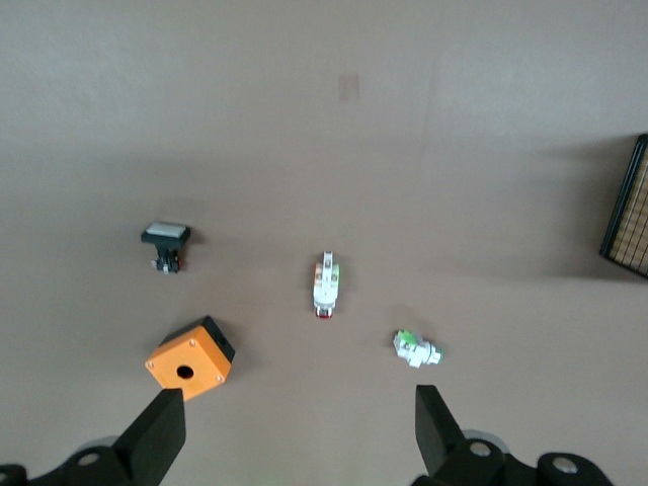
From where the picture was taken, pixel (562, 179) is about 479 mm away.
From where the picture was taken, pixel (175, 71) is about 440 mm away.
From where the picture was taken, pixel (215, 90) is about 447 mm away.
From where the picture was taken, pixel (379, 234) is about 502 mm away.
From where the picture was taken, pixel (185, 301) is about 531 mm away.
